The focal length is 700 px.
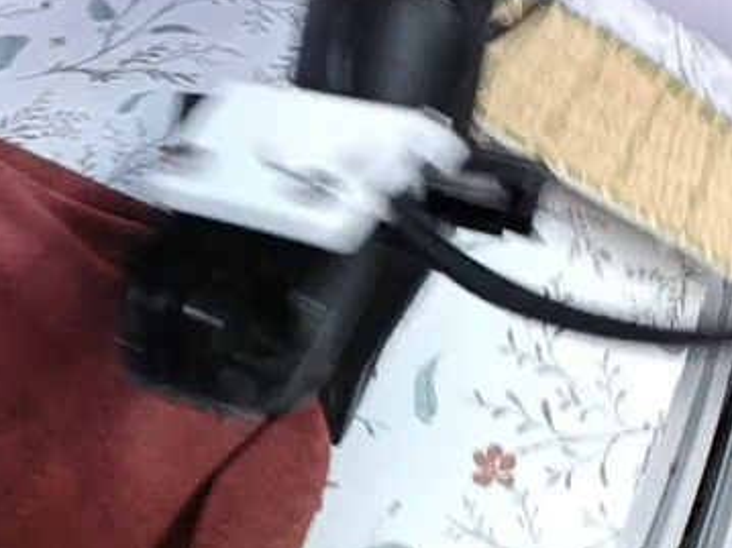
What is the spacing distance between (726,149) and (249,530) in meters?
0.35

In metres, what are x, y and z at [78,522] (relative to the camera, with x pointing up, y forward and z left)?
(-0.072, 0.180, 0.082)

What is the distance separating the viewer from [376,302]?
0.18 meters

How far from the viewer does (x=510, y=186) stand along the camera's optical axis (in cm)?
16.3

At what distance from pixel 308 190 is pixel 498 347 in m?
0.18

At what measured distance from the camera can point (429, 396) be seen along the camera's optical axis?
253 mm

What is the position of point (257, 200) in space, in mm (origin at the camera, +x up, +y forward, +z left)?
(12, 111, 17)

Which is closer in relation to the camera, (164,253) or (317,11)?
(164,253)

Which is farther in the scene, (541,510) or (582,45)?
(582,45)

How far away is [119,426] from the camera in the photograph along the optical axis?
0.20 meters

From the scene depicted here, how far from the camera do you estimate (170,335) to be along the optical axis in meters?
0.10

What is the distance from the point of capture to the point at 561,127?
0.37m

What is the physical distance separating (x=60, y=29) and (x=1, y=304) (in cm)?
18.4

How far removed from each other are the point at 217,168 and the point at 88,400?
11.7 centimetres

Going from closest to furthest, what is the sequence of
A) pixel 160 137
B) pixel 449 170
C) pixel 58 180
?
pixel 449 170 → pixel 58 180 → pixel 160 137

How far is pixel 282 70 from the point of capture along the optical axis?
1.131 feet

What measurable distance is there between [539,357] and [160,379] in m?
0.20

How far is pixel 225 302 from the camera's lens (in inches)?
3.95

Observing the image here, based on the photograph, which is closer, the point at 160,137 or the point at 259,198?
the point at 259,198

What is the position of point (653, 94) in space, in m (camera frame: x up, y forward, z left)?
(0.110, 0.395, -0.178)

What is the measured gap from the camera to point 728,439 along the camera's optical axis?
0.28m

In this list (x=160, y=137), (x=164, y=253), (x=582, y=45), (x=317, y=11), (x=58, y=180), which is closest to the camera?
(x=164, y=253)
